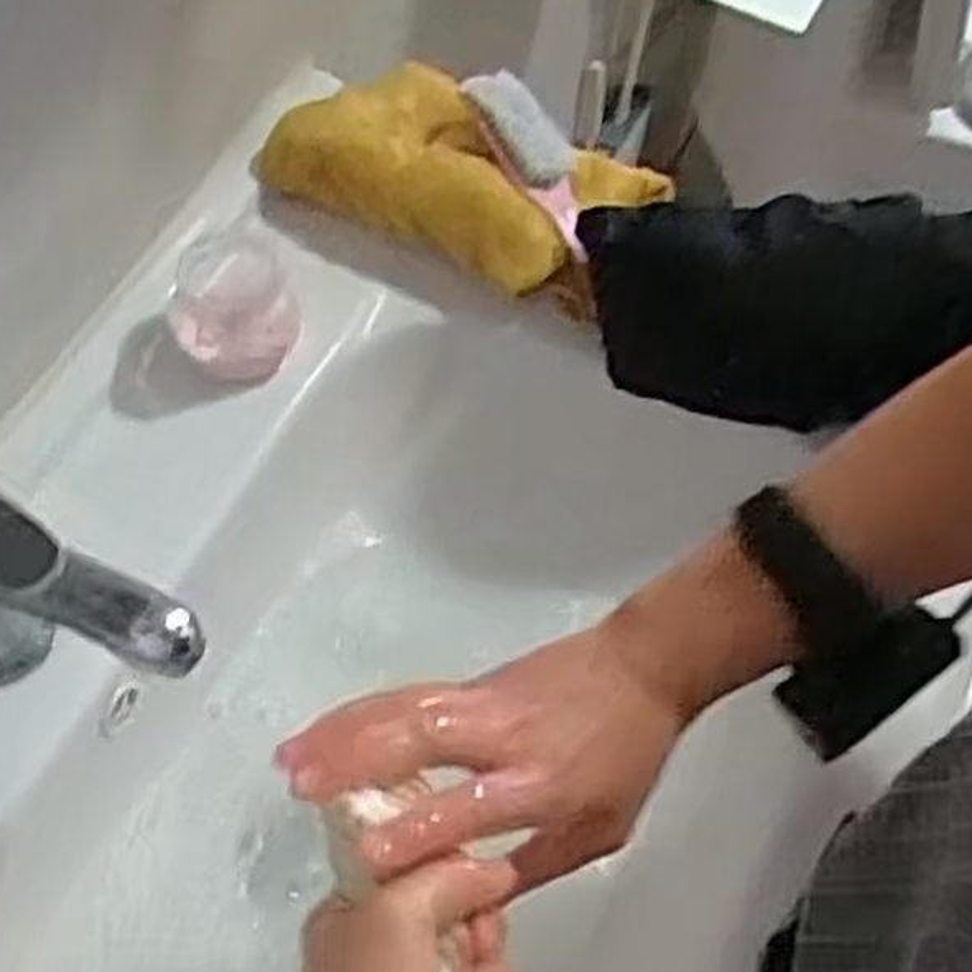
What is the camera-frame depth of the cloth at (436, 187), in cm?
72.8
